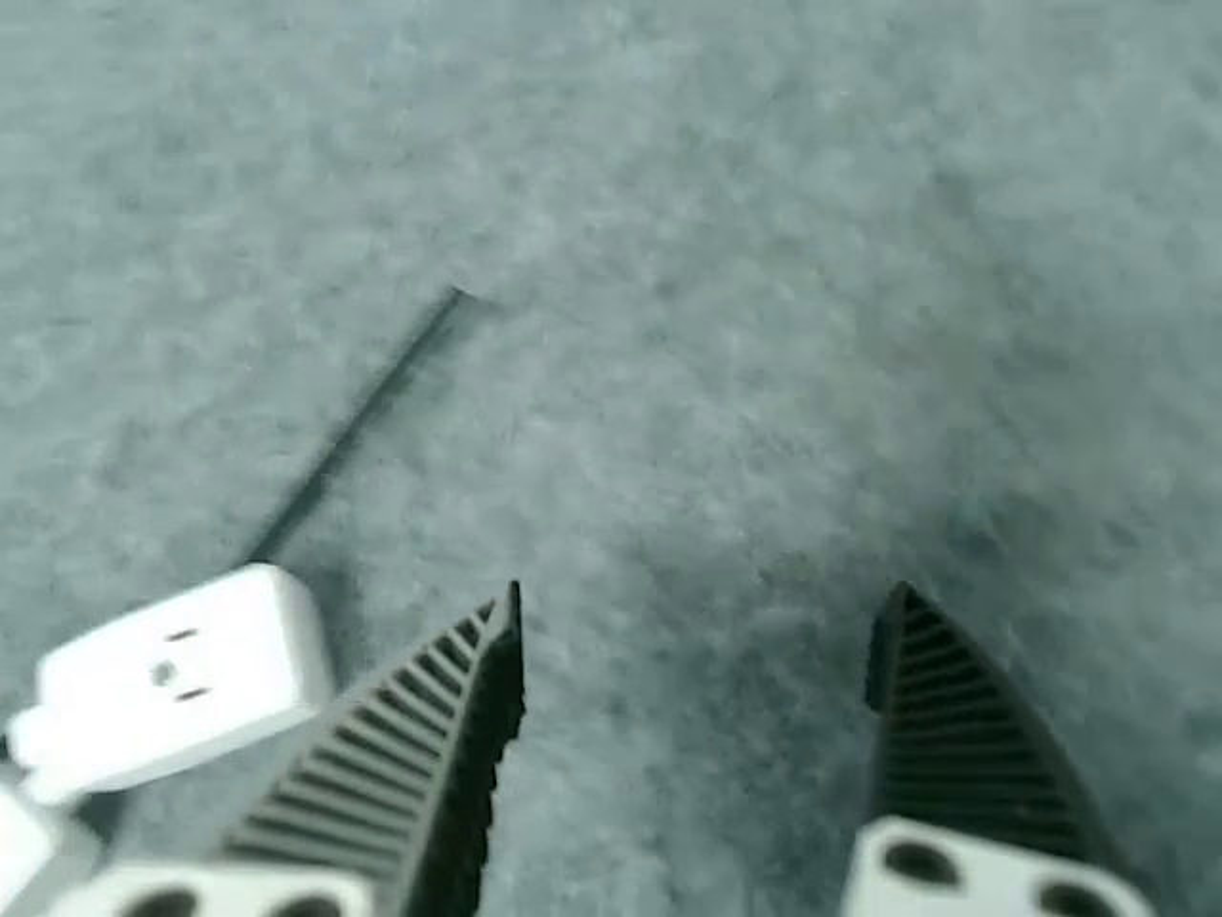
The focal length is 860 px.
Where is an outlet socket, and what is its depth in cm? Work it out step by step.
Position in the image: (182, 677)
Edge pixels: (135, 609), (195, 762)
Size in the image = √((195 - 135)² + (762 - 609)²) = 164 px
Real size ≈ 3.3 cm
Depth = focal length · real size / size in the image = 860 · 3.3 / 164 = 17.3 cm
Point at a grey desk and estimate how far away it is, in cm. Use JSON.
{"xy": [802, 287], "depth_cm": 19.3}
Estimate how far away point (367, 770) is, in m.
0.09
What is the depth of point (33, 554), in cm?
21.1
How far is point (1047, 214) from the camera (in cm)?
18.7
